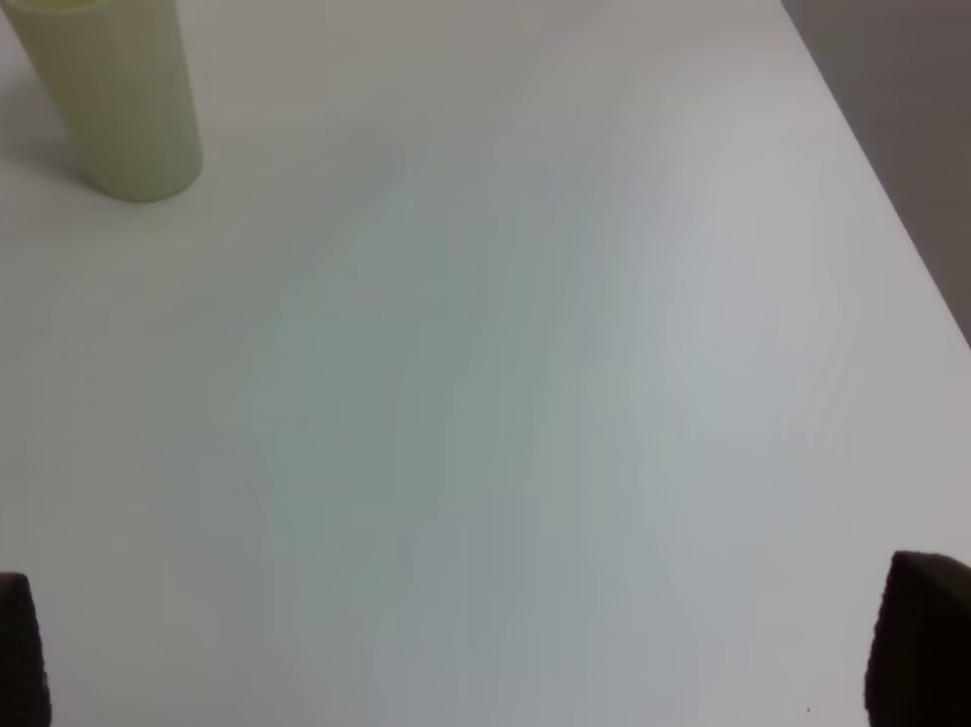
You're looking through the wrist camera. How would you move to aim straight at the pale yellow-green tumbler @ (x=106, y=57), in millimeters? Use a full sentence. The end effector points straight at the pale yellow-green tumbler @ (x=106, y=57) after shifting 127mm left and 42mm up.
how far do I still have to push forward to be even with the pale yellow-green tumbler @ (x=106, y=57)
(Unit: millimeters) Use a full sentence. To be level with the pale yellow-green tumbler @ (x=106, y=57), the gripper must still advance 349mm.
